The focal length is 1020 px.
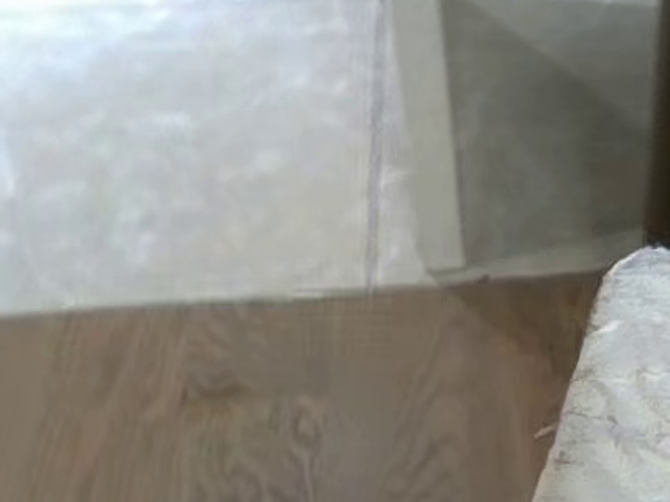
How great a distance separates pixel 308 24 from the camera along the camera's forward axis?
142.4 centimetres

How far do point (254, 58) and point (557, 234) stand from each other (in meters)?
0.503

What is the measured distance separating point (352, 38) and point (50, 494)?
2.366 ft

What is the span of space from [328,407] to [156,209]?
0.346 metres

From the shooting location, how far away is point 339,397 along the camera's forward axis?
95.2 cm

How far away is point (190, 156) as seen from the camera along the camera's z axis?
4.070 ft

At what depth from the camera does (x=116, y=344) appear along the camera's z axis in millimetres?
1038

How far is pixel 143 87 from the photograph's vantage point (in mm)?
1358

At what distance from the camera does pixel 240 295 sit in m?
1.064

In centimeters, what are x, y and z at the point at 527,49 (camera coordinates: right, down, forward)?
(25.4, -26.3, 132.7)

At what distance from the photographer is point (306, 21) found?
1.431 m

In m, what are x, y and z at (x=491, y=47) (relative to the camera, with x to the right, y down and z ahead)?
(0.209, -0.265, 1.344)

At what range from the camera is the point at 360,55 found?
135.5 centimetres

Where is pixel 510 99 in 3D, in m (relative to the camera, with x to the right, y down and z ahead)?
(0.218, -0.186, 1.251)

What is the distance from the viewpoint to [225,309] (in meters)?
1.051
